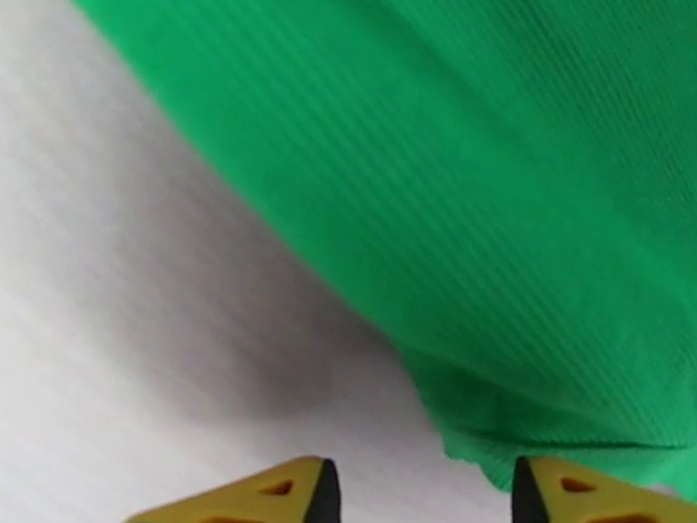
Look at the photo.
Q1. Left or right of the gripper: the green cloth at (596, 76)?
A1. right

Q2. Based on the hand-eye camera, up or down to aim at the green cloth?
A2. up

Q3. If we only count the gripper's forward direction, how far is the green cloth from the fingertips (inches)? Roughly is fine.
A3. 1

